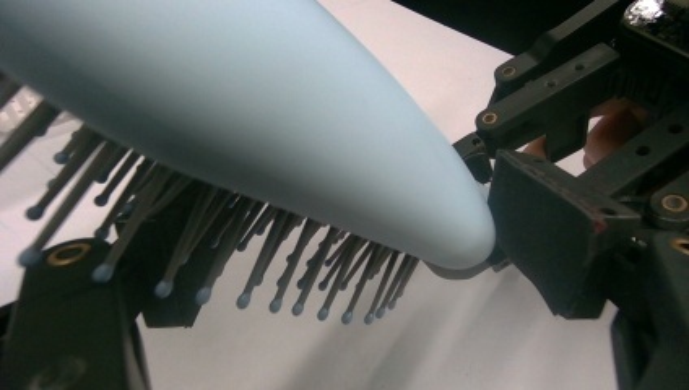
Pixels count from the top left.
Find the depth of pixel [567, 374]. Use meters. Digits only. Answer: 0.169
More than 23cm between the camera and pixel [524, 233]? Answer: Nope.
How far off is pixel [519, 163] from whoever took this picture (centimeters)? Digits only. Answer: 8.7
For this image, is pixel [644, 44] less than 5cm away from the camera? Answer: Nope.
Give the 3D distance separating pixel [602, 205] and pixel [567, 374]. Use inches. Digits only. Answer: 5.2
